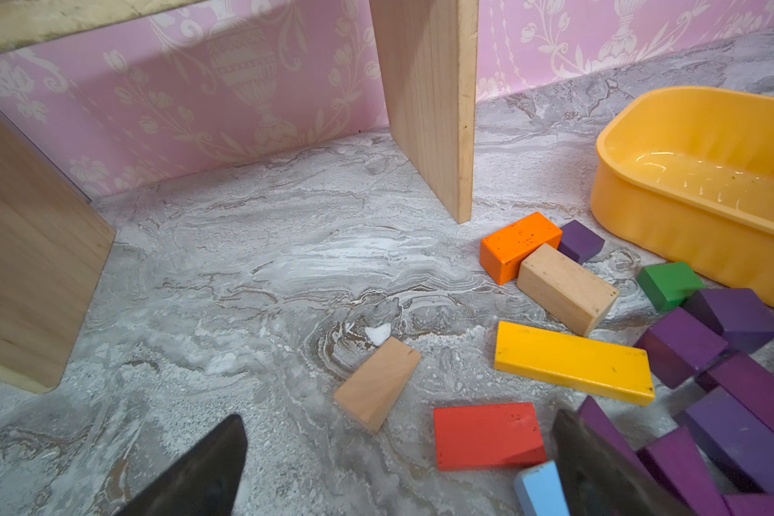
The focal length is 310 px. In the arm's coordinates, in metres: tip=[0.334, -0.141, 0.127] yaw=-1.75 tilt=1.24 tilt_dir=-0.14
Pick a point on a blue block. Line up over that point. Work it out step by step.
Blue block: at (537, 482)
Where the gripper would land: (422, 493)
Error right in the image ~ 0.057 m
Error up in the image ~ -0.002 m
Image right, in the arm's axes = (cos(yaw), sin(yaw)) = (cos(-1.75), sin(-1.75)) = (-0.178, -0.984)
Image up, in the arm's axes = (-sin(yaw), cos(yaw)) = (0.984, -0.178)
Move = error right * image right + error up * image up = 0.057 * (-0.178, -0.984) + (-0.002) * (0.984, -0.178) = (-0.012, -0.056) m
New position = tip + move = (0.334, -0.141) + (-0.012, -0.056) = (0.322, -0.197) m
Length of the move = sqrt((-0.012)**2 + (-0.056)**2) = 0.057 m
Lined up before moving (within 0.02 m)? 0.057 >= 0.02, so no
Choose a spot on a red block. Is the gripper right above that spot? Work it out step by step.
Red block: at (488, 436)
Where the gripper would land: (422, 493)
Error right in the image ~ 0.040 m
Error up in the image ~ 0.021 m
Image right, in the arm's axes = (cos(yaw), sin(yaw)) = (cos(-1.75), sin(-1.75)) = (-0.178, -0.984)
Image up, in the arm's axes = (-sin(yaw), cos(yaw)) = (0.984, -0.178)
Move = error right * image right + error up * image up = 0.040 * (-0.178, -0.984) + 0.021 * (0.984, -0.178) = (0.014, -0.043) m
New position = tip + move = (0.334, -0.141) + (0.014, -0.043) = (0.348, -0.184) m
Length of the move = sqrt(0.014**2 + (-0.043)**2) = 0.045 m
Lined up (within 0.02 m)? 0.045 >= 0.02, so no
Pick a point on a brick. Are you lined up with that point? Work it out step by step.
Brick: at (682, 345)
Where the gripper would land: (422, 493)
Error right in the image ~ 0.158 m
Error up in the image ~ 0.059 m
Image right, in the arm's axes = (cos(yaw), sin(yaw)) = (cos(-1.75), sin(-1.75)) = (-0.178, -0.984)
Image up, in the arm's axes = (-sin(yaw), cos(yaw)) = (0.984, -0.178)
Move = error right * image right + error up * image up = 0.158 * (-0.178, -0.984) + 0.059 * (0.984, -0.178) = (0.030, -0.166) m
New position = tip + move = (0.334, -0.141) + (0.030, -0.166) = (0.364, -0.307) m
Length of the move = sqrt(0.030**2 + (-0.166)**2) = 0.169 m
Lined up (within 0.02 m)? 0.169 >= 0.02, so no
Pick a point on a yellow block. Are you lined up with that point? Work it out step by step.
Yellow block: at (592, 366)
Where the gripper would land: (422, 493)
Error right in the image ~ 0.111 m
Error up in the image ~ 0.056 m
Image right, in the arm's axes = (cos(yaw), sin(yaw)) = (cos(-1.75), sin(-1.75)) = (-0.178, -0.984)
Image up, in the arm's axes = (-sin(yaw), cos(yaw)) = (0.984, -0.178)
Move = error right * image right + error up * image up = 0.111 * (-0.178, -0.984) + 0.056 * (0.984, -0.178) = (0.035, -0.119) m
New position = tip + move = (0.334, -0.141) + (0.035, -0.119) = (0.369, -0.260) m
Length of the move = sqrt(0.035**2 + (-0.119)**2) = 0.124 m
Lined up (within 0.02 m)? 0.124 >= 0.02, so no
